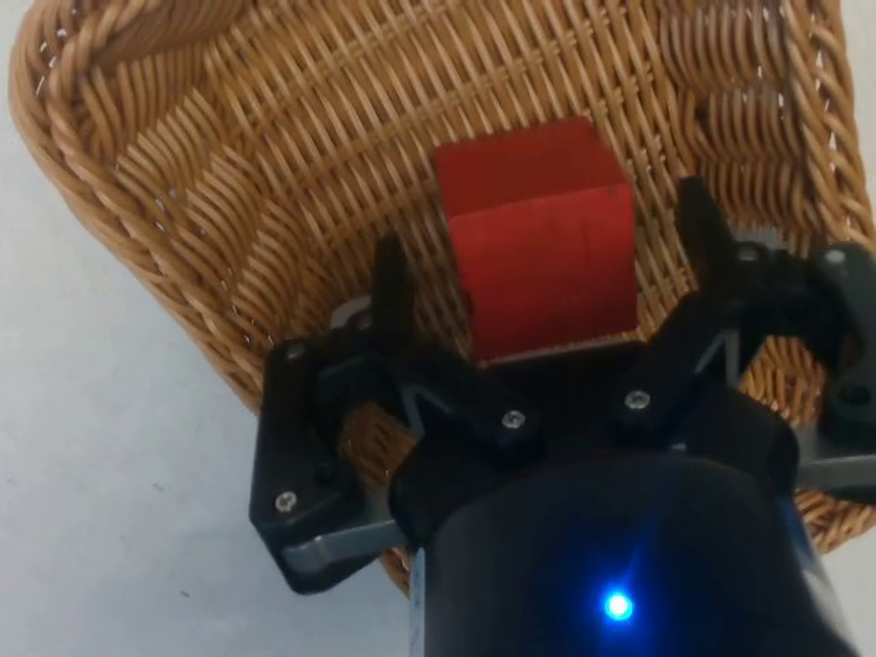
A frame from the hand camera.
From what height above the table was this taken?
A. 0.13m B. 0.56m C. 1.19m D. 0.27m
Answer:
D
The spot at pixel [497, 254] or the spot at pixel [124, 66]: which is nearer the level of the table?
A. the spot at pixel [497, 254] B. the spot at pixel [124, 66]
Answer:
B
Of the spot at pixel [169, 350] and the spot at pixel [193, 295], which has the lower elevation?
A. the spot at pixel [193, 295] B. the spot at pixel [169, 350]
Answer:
B
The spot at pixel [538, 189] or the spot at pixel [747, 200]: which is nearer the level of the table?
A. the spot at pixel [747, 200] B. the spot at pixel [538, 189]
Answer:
A
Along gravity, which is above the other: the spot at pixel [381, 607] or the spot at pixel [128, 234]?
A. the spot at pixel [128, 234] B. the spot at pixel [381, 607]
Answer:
A
